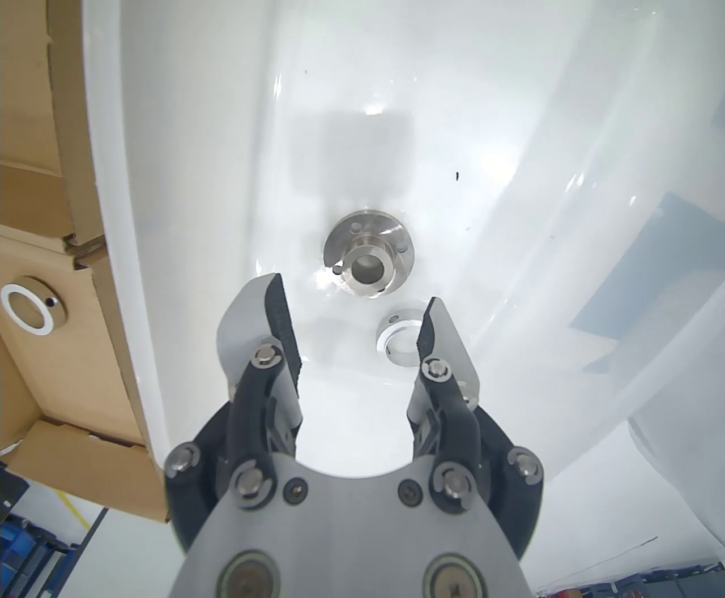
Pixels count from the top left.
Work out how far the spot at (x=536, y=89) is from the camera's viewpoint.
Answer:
4.9 inches.
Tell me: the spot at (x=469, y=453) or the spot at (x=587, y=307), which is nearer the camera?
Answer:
The spot at (x=469, y=453).
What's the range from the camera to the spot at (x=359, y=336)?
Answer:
8.2 inches.
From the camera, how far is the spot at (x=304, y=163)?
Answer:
5.8 inches.
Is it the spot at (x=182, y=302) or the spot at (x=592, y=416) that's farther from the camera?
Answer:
The spot at (x=592, y=416).
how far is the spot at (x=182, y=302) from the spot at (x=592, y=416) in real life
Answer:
15.4 inches.
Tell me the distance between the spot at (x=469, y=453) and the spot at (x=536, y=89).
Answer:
6.5 inches.
